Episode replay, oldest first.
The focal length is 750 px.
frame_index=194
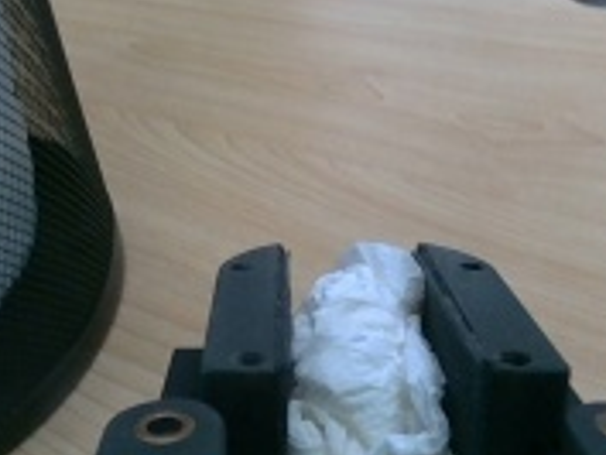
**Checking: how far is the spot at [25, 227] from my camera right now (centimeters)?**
26.2 cm

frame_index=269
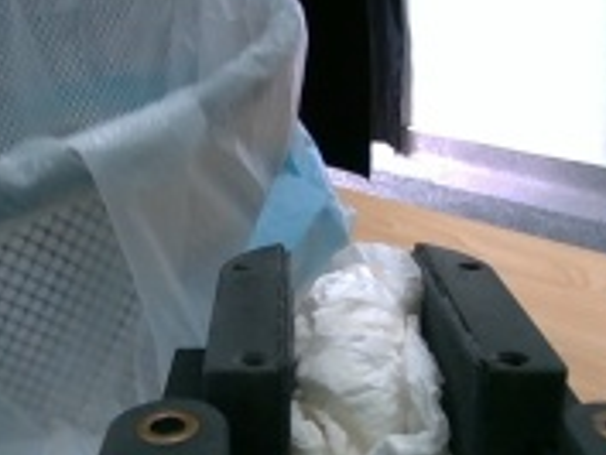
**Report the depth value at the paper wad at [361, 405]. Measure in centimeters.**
8.4 cm

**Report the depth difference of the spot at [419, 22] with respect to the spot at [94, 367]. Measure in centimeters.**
176.2 cm

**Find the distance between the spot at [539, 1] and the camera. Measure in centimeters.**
173.7 cm

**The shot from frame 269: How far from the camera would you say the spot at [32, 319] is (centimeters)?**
15.3 cm

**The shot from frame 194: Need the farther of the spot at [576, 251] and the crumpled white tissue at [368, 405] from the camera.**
The spot at [576, 251]

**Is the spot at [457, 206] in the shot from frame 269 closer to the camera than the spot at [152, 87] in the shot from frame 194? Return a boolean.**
False

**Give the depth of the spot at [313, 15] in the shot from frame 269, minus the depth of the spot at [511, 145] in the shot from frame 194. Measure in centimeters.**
124.8 cm

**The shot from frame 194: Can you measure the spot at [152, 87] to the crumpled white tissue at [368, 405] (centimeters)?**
33.1 cm

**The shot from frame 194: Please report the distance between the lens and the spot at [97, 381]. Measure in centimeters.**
25.3 cm

